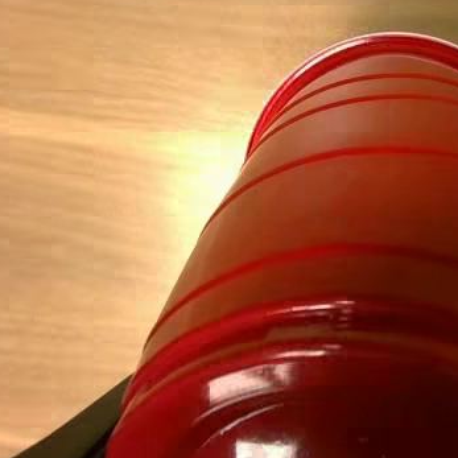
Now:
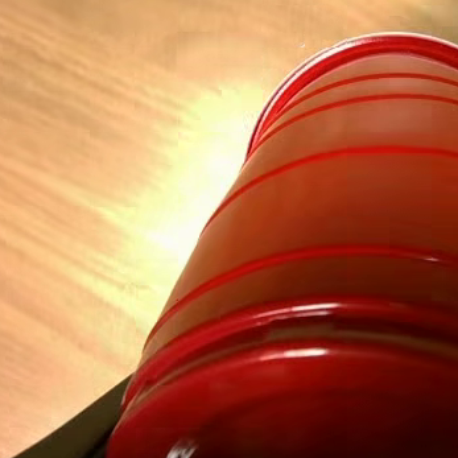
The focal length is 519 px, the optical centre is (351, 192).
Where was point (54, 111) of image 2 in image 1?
out of view
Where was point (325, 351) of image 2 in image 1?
moved
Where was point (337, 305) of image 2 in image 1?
moved
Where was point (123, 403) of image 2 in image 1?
on the gripper
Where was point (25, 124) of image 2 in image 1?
out of view
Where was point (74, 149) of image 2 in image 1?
out of view
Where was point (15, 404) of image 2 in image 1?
out of view
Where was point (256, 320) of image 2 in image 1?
on the gripper
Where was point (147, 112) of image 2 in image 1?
out of view
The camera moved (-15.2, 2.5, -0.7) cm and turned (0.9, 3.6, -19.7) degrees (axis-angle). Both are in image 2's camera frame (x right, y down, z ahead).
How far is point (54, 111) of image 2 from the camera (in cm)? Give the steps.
Same point in image 1: out of view, so can't triangulate
Estimated depth ≈ 24.7 cm
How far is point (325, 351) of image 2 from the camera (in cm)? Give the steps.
Same point in image 1: it moved, so can't triangulate
Estimated depth ≈ 4.9 cm
